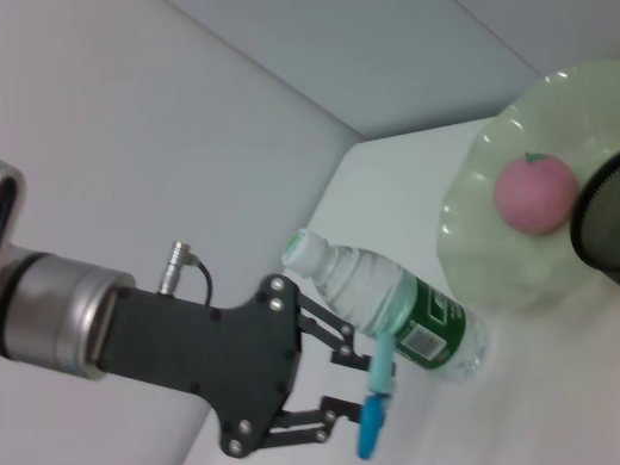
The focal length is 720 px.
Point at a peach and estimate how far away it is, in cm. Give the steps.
Pixel: (533, 193)
Edge pixels: (535, 161), (535, 235)
Span in the image = 235 − 161 = 74 px
True span ≈ 5.9 cm
Depth = focal length × true span ÷ span in the image = 720 × 5.9 ÷ 74 = 57.4 cm
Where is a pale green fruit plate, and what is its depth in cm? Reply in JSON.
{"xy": [577, 110], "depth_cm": 60.0}
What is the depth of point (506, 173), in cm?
58.1
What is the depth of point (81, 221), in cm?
88.3
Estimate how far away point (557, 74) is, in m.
0.606
